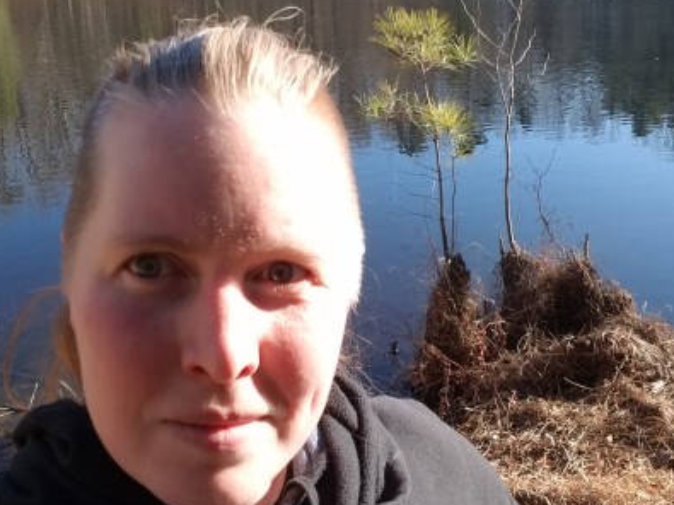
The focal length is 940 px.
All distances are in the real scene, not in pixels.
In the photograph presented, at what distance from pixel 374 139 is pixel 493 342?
6.81 m

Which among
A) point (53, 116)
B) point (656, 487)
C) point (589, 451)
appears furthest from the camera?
point (53, 116)

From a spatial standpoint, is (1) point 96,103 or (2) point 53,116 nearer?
(1) point 96,103

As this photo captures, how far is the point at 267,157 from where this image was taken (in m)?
0.97

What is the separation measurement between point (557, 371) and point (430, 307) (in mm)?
1124

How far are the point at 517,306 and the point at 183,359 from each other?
634 cm

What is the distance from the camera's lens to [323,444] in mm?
1186

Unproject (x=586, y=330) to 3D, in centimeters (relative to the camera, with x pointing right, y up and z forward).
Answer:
(175, -55, 656)

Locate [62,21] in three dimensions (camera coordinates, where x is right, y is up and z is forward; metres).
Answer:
(-6.19, 5.23, 21.63)

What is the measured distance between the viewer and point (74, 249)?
3.35ft

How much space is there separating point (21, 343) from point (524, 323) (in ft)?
12.5

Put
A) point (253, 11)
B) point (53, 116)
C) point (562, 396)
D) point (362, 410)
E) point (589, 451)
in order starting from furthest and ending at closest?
point (253, 11), point (53, 116), point (562, 396), point (589, 451), point (362, 410)

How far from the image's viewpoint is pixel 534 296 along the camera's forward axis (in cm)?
697

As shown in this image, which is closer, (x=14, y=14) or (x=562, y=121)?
(x=562, y=121)

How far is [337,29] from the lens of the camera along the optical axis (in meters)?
20.6

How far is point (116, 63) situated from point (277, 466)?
486 millimetres

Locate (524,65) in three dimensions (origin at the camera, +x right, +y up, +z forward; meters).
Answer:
(3.58, 3.57, 17.67)

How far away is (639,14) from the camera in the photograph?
23.5 meters

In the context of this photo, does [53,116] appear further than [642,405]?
Yes

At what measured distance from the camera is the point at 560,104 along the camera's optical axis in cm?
1533

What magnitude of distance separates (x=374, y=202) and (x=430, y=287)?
3697 millimetres

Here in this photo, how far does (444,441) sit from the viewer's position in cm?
137

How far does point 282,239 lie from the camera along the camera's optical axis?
0.97 m
